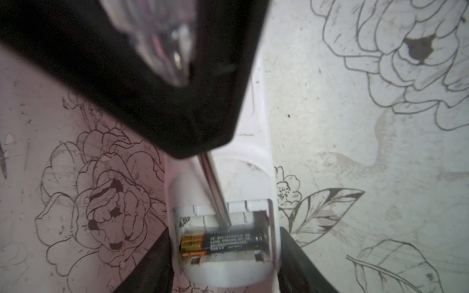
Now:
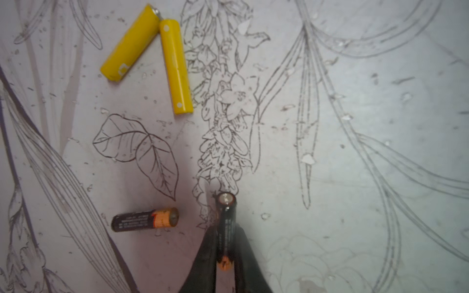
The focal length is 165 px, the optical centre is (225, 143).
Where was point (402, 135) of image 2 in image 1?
out of view
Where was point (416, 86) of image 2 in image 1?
out of view
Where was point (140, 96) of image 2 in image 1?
out of view
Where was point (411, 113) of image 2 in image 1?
out of view
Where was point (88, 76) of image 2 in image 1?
out of view
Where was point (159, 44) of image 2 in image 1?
out of view
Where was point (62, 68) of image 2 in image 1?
out of view
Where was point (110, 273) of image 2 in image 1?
out of view
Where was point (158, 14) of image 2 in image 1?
out of view
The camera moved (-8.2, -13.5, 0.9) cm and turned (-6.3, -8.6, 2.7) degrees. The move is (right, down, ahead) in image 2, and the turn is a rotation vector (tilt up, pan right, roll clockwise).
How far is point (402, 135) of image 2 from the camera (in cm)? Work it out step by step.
Match in image 1: out of view, so can't triangulate
Estimated depth ≈ 7.4 cm
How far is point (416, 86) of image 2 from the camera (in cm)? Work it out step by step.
Match in image 1: out of view, so can't triangulate
Estimated depth ≈ 7.1 cm
